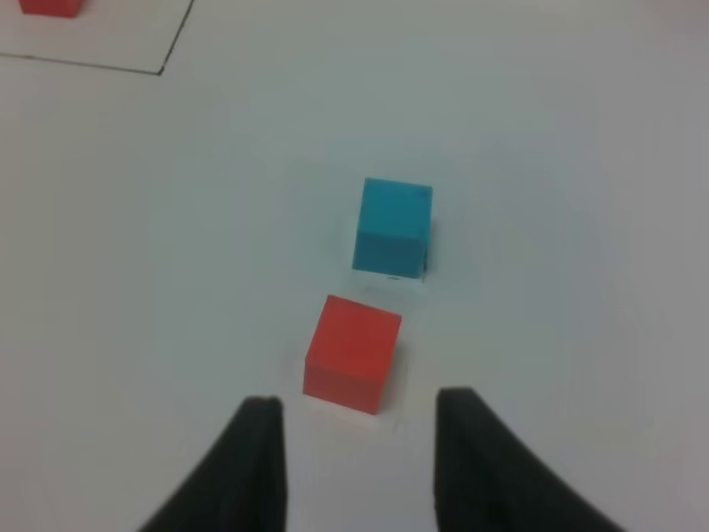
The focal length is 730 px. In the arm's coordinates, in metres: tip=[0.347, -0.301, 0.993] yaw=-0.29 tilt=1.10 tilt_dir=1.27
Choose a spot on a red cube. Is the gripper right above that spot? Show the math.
Red cube: at (354, 354)
Spot straight below the gripper: below the image
Offset right in the image ≈ 0.023 m
Offset up in the image ≈ 0.138 m
Image right, in the arm's axes = (cos(yaw), sin(yaw)) = (cos(-0.29), sin(-0.29)) = (0.958, -0.286)
Image up, in the arm's axes = (-sin(yaw), cos(yaw)) = (0.286, 0.958)
Move = offset right × image right + offset up × image up = 0.023 × (0.958, -0.286) + 0.138 × (0.286, 0.958) = (0.062, 0.126) m
New position = tip + move = (0.347, -0.301) + (0.062, 0.126) = (0.409, -0.175) m
Distance to move = √(0.062² + 0.126²) = 0.140 m
Lined up (within 0.02 m)? 0.140 ≥ 0.02, so no
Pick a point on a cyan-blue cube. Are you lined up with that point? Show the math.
Cyan-blue cube: at (392, 225)
Spot straight below the gripper: below the image
Offset right in the image ≈ 0.048 m
Offset up in the image ≈ 0.219 m
Image right, in the arm's axes = (cos(yaw), sin(yaw)) = (cos(-0.29), sin(-0.29)) = (0.958, -0.286)
Image up, in the arm's axes = (-sin(yaw), cos(yaw)) = (0.286, 0.958)
Move = offset right × image right + offset up × image up = 0.048 × (0.958, -0.286) + 0.219 × (0.286, 0.958) = (0.109, 0.196) m
New position = tip + move = (0.347, -0.301) + (0.109, 0.196) = (0.456, -0.105) m
Distance to move = √(0.109² + 0.196²) = 0.224 m
Lined up (within 0.02 m)? 0.224 ≥ 0.02, so no
